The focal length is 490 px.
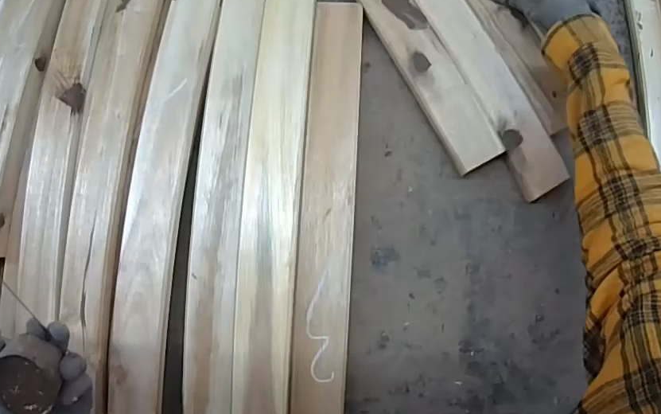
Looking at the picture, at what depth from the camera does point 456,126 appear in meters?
0.45

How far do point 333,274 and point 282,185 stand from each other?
91 mm

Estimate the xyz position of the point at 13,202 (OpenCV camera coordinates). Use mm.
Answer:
(-345, 2, 451)

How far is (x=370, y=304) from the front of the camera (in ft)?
1.50

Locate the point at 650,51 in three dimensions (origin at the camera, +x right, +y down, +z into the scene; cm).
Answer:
(37.3, -17.3, 45.8)

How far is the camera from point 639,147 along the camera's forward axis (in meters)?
0.34

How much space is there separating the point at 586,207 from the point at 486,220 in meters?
0.11

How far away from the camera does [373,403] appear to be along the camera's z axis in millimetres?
438

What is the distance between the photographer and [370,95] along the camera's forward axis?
0.48 m

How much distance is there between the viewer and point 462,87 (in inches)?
18.05

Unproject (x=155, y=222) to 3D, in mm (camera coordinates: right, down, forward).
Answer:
(-159, 16, 424)

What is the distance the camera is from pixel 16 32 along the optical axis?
0.47m

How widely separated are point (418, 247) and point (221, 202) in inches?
7.50

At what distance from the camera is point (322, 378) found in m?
0.42

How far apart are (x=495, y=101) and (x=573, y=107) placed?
0.303 ft

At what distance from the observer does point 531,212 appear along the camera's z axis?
0.46 meters
